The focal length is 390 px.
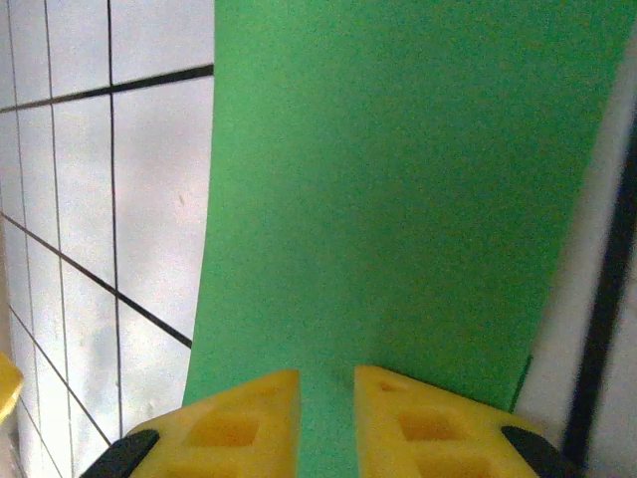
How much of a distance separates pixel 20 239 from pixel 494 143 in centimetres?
41.3

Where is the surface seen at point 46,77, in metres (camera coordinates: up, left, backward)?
(0.107, 0.176, -0.252)

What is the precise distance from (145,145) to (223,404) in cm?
12.8

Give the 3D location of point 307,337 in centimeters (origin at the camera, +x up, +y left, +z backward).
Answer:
(-2.5, 0.3, -10.6)

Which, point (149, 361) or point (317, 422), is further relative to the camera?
point (149, 361)

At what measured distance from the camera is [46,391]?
0.34 metres

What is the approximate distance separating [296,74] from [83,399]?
0.890 feet

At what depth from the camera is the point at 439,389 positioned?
0.08 m

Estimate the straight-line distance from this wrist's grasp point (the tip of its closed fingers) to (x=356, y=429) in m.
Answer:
0.01

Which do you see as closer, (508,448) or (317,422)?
(508,448)

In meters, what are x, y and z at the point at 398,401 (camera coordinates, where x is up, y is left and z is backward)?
(-0.029, -0.015, -0.071)

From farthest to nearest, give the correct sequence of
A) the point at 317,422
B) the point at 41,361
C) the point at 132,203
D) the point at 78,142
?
the point at 41,361
the point at 78,142
the point at 132,203
the point at 317,422

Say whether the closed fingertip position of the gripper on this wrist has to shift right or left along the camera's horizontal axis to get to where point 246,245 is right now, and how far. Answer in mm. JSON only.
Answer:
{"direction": "left", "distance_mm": 24}

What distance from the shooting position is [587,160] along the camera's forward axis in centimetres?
6.1

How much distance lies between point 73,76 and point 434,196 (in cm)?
22.8

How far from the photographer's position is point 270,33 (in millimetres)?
103

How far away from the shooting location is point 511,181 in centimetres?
6.8

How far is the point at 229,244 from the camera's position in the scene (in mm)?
126

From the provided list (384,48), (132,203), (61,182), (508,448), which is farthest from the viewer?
(61,182)

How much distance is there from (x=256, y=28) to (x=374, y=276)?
7.5cm

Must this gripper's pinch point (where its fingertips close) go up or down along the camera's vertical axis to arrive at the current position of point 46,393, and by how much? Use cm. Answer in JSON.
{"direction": "down", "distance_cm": 9.8}

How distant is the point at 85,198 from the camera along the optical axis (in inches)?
8.77

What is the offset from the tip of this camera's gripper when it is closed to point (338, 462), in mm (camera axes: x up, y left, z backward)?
(-24, -3, -11)

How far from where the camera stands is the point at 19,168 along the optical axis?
12.91 inches

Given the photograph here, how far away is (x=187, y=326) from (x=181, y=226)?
0.04 meters

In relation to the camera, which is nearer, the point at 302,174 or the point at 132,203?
the point at 302,174

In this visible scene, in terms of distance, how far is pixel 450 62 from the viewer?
0.07m
